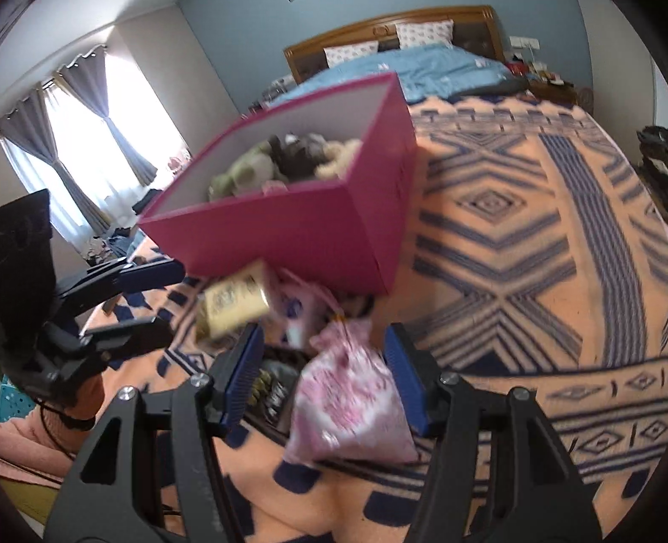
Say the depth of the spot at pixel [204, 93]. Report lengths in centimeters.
199.4
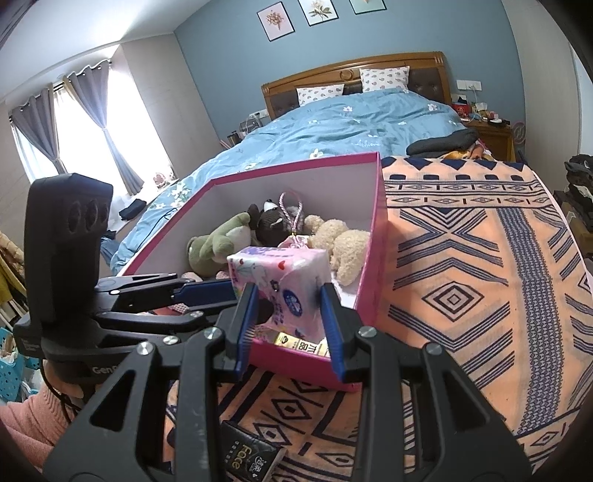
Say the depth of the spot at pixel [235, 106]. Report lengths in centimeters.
232.0
